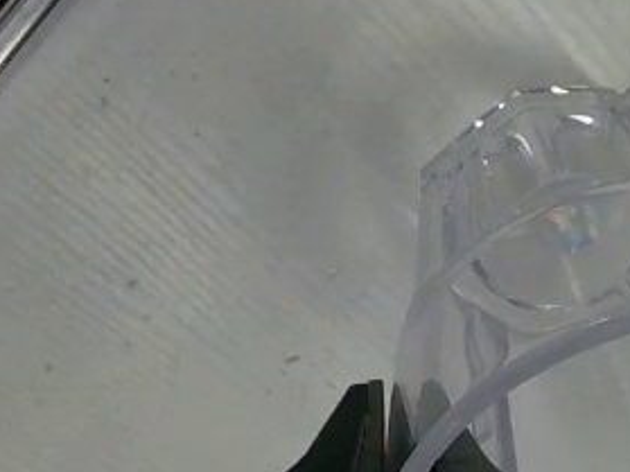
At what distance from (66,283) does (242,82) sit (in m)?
0.065

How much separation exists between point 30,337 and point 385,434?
13.2 centimetres

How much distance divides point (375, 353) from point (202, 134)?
0.233 ft

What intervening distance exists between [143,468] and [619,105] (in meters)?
0.153

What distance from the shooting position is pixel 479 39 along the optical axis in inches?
7.99

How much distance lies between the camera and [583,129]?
20.5 centimetres

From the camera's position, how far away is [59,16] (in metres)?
0.198

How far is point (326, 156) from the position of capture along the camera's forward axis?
0.211 m

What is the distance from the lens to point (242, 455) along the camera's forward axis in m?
0.238

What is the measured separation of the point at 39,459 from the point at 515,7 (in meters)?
0.164

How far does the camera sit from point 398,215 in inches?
8.54

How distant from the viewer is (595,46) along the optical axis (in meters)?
0.204

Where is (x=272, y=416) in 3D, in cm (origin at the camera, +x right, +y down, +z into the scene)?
(-1.1, 4.8, 23.5)

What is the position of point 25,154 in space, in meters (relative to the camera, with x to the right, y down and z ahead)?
(-0.064, -0.018, 0.209)

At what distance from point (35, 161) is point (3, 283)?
0.104 ft

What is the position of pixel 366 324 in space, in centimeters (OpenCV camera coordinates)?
(1.4, 2.3, 22.6)

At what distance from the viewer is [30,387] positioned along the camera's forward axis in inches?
9.00

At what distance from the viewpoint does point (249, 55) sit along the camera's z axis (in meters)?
0.203
